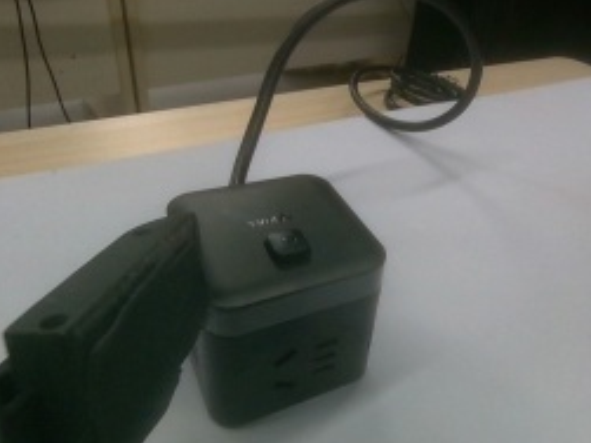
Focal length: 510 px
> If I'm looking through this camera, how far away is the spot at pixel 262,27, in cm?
146.7
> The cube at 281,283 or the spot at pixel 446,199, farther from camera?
spot at pixel 446,199
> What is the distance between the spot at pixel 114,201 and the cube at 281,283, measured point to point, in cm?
16.0
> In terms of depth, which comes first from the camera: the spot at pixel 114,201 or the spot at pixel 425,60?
spot at pixel 114,201
